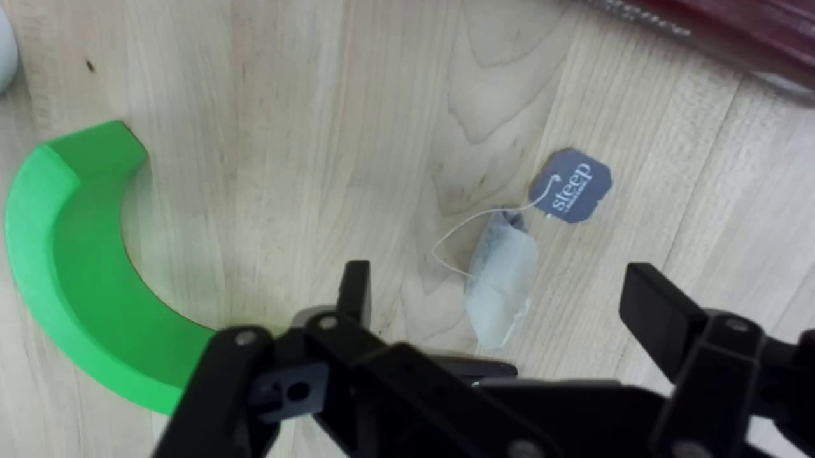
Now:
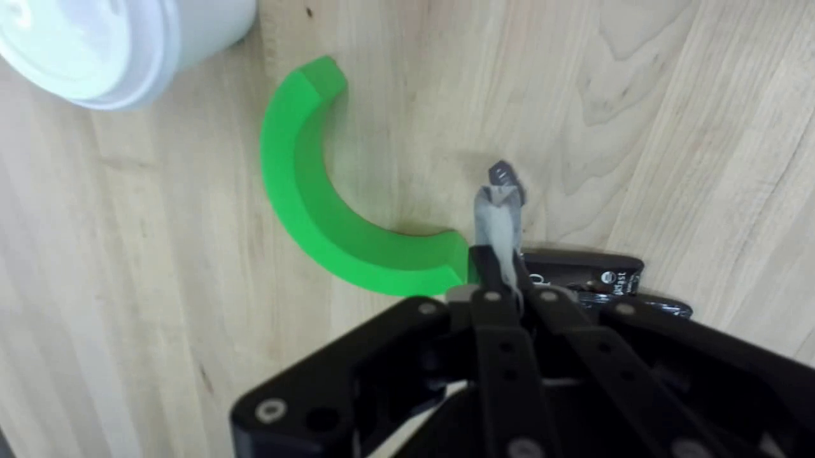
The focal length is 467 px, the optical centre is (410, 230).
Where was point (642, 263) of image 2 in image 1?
[515, 370]
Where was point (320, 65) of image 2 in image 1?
[99, 134]
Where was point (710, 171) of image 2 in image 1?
[582, 270]
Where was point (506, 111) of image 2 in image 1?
[348, 195]
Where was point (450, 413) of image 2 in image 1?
on the gripper
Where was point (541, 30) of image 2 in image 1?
[381, 104]
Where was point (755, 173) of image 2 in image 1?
hidden
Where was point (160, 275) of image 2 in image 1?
out of view
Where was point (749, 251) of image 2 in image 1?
[630, 357]
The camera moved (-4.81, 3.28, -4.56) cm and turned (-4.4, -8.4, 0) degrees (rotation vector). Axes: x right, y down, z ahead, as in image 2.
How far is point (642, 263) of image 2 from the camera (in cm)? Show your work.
In image 1: (515, 370)
Lens distortion: small
Corrected for the turn = (515, 370) rotated by (4.4, 8.4, 0) degrees = (587, 337)
Shift in y = 337 - 263 = 74 px
Pixels from centre = 337 - 230 = 107 px
Depth = (focal length * move down - pixels from centre * move ahead) / shift = (467 * 3.28 - 107 * (-4.56)) / 74 = (1531.76 - (-487.92)) / 74 = 2019.68 / 74 = 27.3 cm
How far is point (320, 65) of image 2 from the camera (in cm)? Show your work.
In image 1: (99, 134)
Lens distortion: small
Corrected for the turn = (99, 134) rotated by (4.4, 8.4, 0) degrees = (185, 105)
Shift in x = 185 - 320 = -135 px
Pixels from centre = 185 - 410 = -225 px
Depth = (focal length * move right - pixels from centre * move ahead) / shift = (467 * (-4.81) - (-225) * (-4.56)) / (-135) = (-2246.27 - 1026) / (-135) = -3272.27 / (-135) = 24.2 cm
